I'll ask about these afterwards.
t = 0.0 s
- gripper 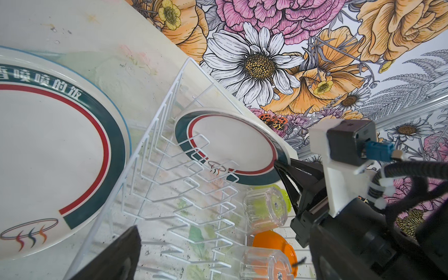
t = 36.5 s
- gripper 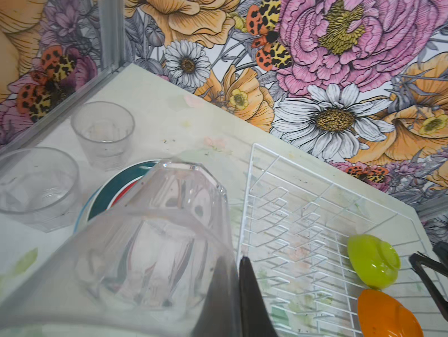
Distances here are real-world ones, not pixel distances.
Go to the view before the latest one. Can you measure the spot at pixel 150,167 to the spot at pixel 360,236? ~29.3cm
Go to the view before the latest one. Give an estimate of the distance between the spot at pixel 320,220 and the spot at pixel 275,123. ~61.9cm
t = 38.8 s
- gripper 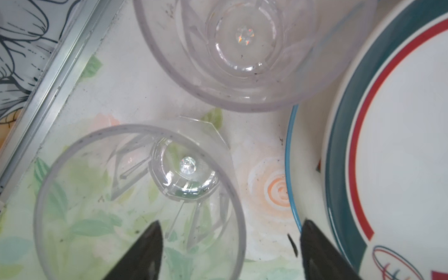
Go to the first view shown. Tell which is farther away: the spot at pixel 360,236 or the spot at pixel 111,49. the spot at pixel 111,49
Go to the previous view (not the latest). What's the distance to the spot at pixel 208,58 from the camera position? ~50.0cm
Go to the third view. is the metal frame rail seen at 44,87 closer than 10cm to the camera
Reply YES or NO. NO
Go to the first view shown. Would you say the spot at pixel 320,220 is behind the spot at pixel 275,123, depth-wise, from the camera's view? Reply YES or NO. NO
